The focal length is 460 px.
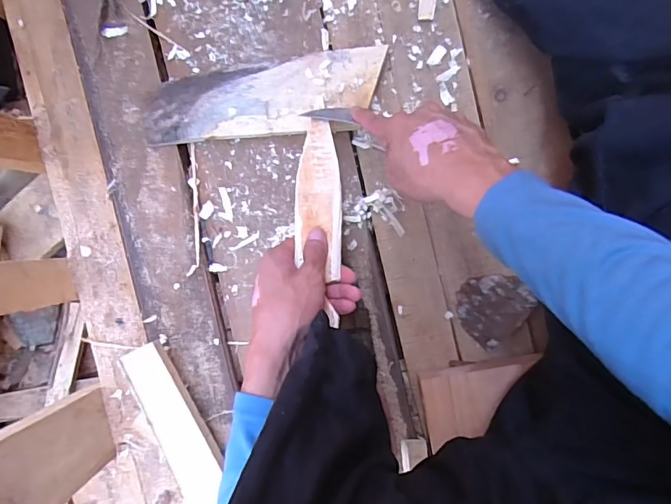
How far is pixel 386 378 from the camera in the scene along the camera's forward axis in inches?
21.72

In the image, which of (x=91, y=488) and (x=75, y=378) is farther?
(x=75, y=378)

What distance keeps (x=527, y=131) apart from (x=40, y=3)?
0.594 m

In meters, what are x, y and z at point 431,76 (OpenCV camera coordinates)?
(0.111, -0.202, 0.535)

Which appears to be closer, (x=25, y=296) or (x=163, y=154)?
(x=25, y=296)

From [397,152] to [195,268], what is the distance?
0.963 feet

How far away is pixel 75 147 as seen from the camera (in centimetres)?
56.1

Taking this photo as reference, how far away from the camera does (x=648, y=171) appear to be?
370 mm

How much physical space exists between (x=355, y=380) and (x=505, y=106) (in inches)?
14.51

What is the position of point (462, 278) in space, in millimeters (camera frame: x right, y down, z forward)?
(148, 31, 542)

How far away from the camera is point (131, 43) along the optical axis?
0.546 metres

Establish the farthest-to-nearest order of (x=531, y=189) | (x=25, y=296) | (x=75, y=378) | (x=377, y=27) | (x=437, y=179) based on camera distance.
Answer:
(x=75, y=378), (x=377, y=27), (x=25, y=296), (x=437, y=179), (x=531, y=189)

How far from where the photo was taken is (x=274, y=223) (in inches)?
21.64

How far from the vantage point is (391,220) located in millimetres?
543

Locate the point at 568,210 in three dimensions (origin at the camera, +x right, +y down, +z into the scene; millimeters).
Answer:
(152, -27, 302)

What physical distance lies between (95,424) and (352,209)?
1.292ft

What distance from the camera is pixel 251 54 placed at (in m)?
0.541

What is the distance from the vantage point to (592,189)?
41.1cm

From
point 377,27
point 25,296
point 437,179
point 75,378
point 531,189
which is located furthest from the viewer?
point 75,378

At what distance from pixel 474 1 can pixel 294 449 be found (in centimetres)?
51.9

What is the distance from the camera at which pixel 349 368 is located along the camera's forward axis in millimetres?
368

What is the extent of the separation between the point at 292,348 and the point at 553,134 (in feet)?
1.266

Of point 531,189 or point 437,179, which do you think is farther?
point 437,179
